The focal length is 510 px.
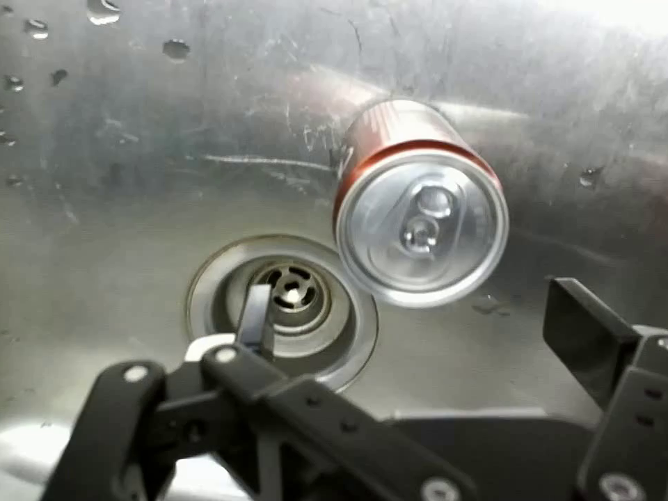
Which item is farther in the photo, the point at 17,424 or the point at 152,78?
the point at 17,424

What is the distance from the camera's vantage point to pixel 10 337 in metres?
0.300

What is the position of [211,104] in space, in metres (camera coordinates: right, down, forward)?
(-0.061, -0.073, 0.250)

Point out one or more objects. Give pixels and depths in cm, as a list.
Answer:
- can [422, 223]: 16.1 cm

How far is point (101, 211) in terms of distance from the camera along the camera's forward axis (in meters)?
0.273

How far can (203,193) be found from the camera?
26.9 centimetres

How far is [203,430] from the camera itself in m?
0.108

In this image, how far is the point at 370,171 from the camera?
0.156 meters

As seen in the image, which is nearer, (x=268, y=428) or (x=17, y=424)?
(x=268, y=428)

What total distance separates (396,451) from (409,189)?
9.4cm

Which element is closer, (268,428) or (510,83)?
(268,428)

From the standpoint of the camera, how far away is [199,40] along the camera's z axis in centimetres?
23.7

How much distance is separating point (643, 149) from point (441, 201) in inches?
6.26

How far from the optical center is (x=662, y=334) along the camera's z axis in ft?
0.405

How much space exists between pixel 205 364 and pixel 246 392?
0.053ft

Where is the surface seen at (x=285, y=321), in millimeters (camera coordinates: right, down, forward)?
(-32, 46, 330)

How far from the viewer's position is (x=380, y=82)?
24.4 centimetres

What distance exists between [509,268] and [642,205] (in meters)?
0.073
